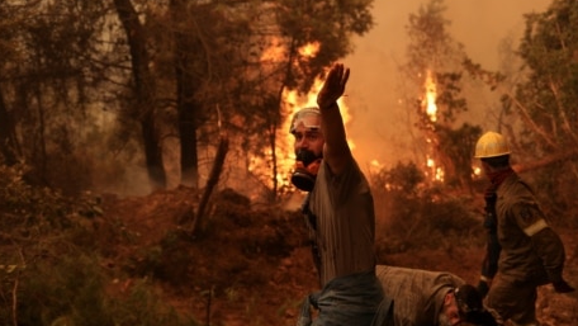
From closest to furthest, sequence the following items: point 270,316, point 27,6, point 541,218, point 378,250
point 541,218
point 270,316
point 378,250
point 27,6

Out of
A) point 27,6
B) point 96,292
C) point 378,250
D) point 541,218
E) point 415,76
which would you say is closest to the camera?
point 541,218

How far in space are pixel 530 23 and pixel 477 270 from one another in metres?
8.00

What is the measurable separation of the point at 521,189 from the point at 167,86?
32.6 ft

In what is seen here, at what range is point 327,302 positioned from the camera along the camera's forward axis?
2.79 metres

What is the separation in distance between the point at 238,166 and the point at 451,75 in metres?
7.18

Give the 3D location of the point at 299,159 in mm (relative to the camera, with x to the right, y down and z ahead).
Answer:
(52, -18, 2950)

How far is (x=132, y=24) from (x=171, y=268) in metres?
6.46

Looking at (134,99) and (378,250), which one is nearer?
(378,250)

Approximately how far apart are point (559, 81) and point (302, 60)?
4.98m

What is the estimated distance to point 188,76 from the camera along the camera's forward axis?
42.4ft

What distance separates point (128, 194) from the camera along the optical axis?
1370cm

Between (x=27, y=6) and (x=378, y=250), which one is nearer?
(x=378, y=250)

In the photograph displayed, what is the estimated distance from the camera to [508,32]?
26.9 m

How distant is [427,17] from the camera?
75.9ft

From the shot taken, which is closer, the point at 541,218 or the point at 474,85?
the point at 541,218

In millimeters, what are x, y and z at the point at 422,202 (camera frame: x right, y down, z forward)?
(2401, 705, 11115)

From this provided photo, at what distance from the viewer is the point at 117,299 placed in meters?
6.26

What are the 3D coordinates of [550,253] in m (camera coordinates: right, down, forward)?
(1.81, 0.62, 4.21)

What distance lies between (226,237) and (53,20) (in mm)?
6154

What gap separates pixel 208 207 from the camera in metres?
9.15

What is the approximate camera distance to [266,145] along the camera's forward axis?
13.2 meters

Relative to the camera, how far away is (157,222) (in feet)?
32.0
